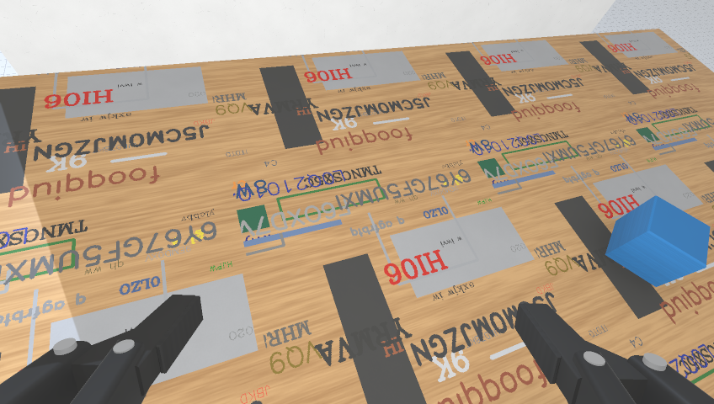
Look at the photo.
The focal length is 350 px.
(1) Is the spot at pixel x=44, y=314 more distant from the camera than 10 cm? Answer yes or no.
Solution: yes
(2) Of the spot at pixel x=114, y=22 and the spot at pixel x=581, y=303, which has the smaller depth?
Solution: the spot at pixel x=581, y=303
(3) Is the spot at pixel x=450, y=310 at a shallower depth than the spot at pixel x=386, y=94? Answer yes or no.
Solution: yes
(4) Q: distance between the spot at pixel x=155, y=63 and the block located at x=659, y=242?
Solution: 53.8 cm
(5) Camera-to-block located at x=659, y=242 range?
Solution: 26.0 cm
(6) Depth of the spot at pixel x=155, y=63 from the viewer?
Solution: 43.1 cm
(7) Find the distance between the spot at pixel x=157, y=7 and the camera.
Solution: 38.2 cm
